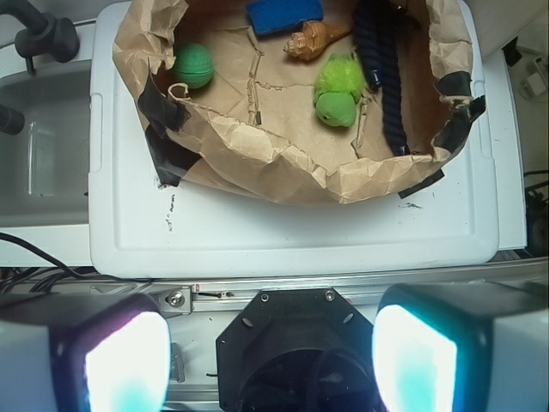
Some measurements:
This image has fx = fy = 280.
<question>What's the z-distance of point (379, 153) from the camera? (in centimetres) Answer in JSON.</question>
<answer>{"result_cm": 25.3}</answer>
<question>At what distance from the camera does the lime-green fuzzy plush toy seen at (337, 88) appear? (in centimetres) Answer in JSON.</question>
<answer>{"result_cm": 24.1}</answer>
<question>How far does point (372, 212) lie from the point of view of this shot? (in centimetres) Answer in JSON.</question>
<answer>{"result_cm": 25.9}</answer>
<question>How far back from the lens is the blue rectangular sponge seen at (284, 15)? (in centimetres) Answer in JSON.</question>
<answer>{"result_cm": 24.7}</answer>
<question>Please tell me the depth of point (241, 81) as seen from the camera. (in centimetres) Answer in JSON.</question>
<answer>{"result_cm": 26.0}</answer>
